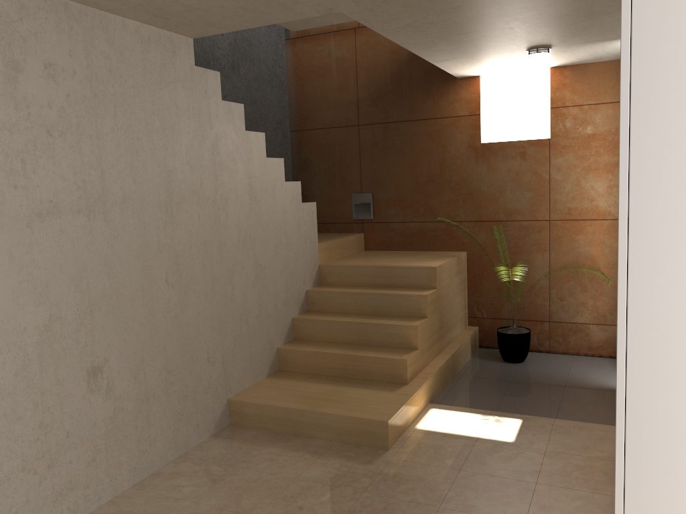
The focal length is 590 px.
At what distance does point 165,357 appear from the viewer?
345cm

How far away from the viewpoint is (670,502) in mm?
1418

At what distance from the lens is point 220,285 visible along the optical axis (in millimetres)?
3899

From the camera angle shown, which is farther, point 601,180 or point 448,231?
point 448,231

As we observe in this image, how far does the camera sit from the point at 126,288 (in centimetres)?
317

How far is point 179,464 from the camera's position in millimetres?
3460

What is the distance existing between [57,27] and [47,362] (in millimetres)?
1553

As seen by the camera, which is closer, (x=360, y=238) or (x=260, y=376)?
(x=260, y=376)

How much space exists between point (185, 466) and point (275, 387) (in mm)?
925

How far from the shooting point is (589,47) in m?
4.37

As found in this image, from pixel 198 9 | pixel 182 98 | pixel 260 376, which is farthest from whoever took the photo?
pixel 260 376

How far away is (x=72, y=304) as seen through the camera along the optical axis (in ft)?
9.36

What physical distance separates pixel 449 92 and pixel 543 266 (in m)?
1.81

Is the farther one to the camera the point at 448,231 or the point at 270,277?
the point at 448,231

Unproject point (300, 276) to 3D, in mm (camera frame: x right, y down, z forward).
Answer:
(-349, 156, 4868)

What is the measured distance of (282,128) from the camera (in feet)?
20.0

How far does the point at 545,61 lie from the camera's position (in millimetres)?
4814

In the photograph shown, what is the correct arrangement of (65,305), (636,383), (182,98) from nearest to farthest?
(636,383) < (65,305) < (182,98)

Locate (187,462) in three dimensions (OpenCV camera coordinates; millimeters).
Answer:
(-913, 1203, 3482)

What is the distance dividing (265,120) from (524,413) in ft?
11.8

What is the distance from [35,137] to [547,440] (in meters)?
3.20

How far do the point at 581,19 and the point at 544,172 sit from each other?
6.00 ft

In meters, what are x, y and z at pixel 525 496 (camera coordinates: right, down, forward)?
(0.90, 1.19, 2.94)
